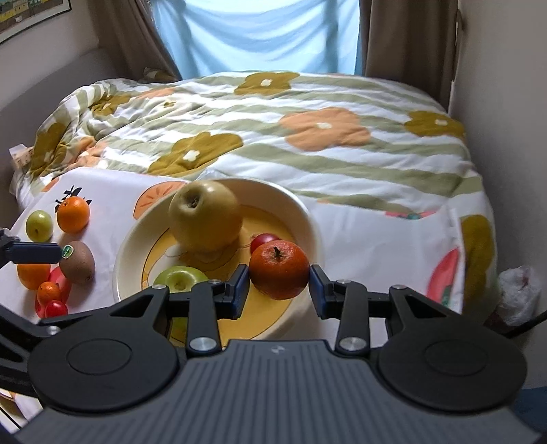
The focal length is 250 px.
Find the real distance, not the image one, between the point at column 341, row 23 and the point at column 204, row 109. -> Around 89.8 centimetres.
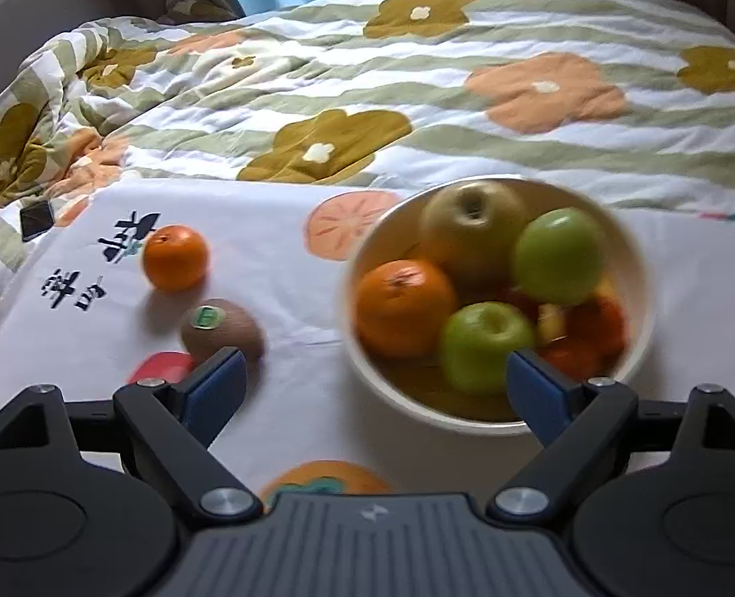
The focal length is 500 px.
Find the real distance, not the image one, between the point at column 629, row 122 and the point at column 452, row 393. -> Around 63.9 centimetres.
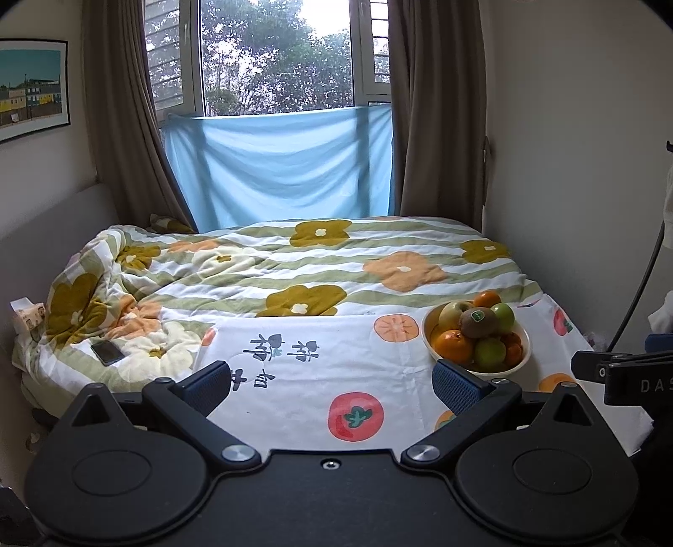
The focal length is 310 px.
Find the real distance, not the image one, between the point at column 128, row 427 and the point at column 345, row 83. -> Around 181.5 centimetres.
